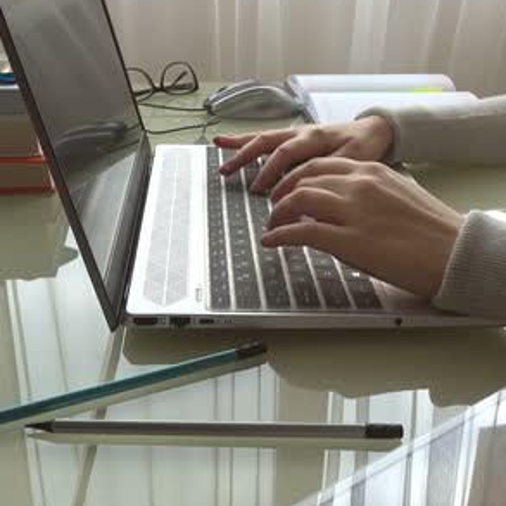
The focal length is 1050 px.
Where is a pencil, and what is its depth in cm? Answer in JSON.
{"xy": [221, 427], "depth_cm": 53.4}
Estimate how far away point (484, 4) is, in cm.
126.5
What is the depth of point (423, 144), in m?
0.838
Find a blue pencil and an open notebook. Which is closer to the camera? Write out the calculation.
Blue pencil: pixel (113, 387), depth ≈ 55.8 cm
Open notebook: pixel (372, 94), depth ≈ 99.5 cm
Depths: 55.8 < 99.5
Answer: blue pencil
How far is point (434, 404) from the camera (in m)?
0.558
